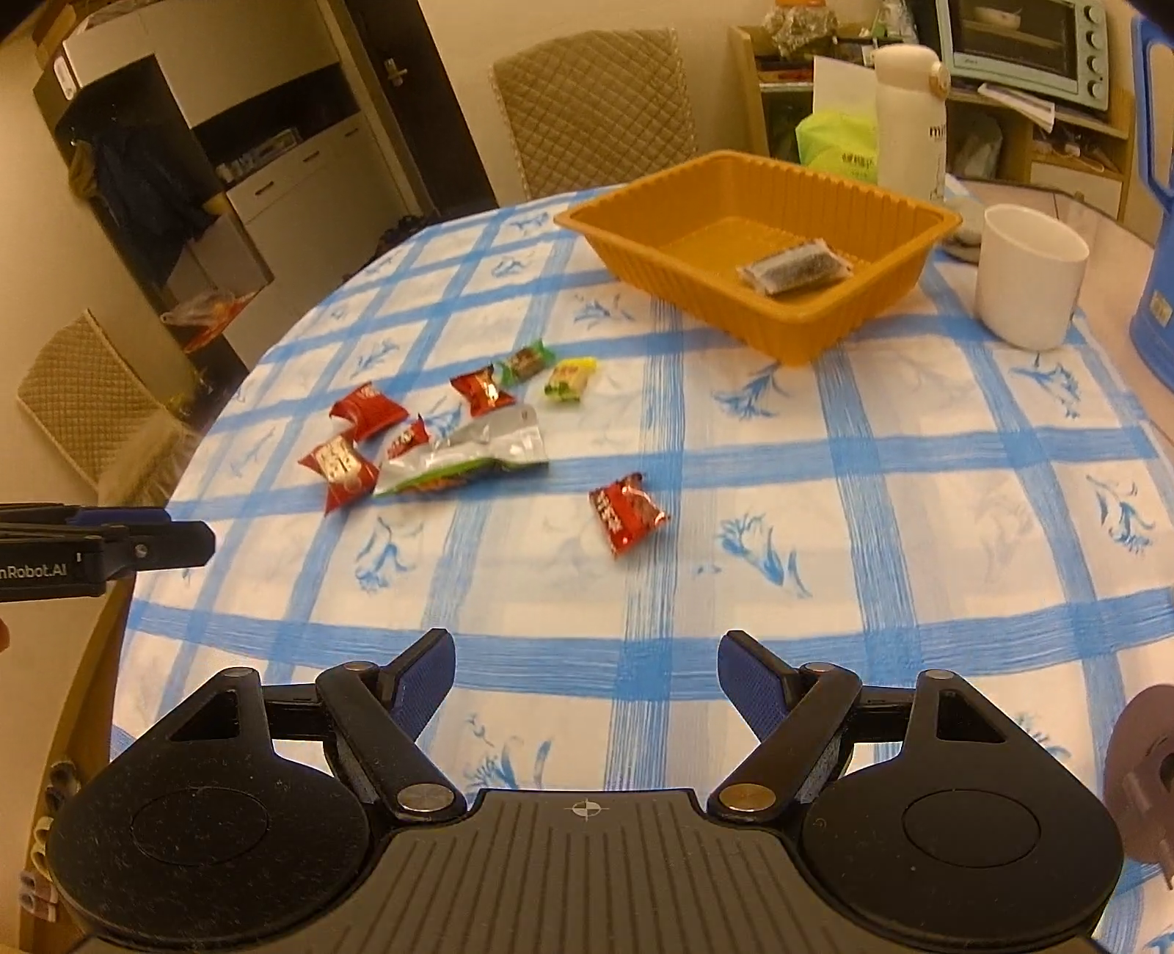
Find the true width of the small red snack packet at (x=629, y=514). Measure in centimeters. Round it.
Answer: About 3 cm across.
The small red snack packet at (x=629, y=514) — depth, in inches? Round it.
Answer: I'd estimate 11 in.
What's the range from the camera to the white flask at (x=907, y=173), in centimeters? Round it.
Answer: Close to 36 cm.
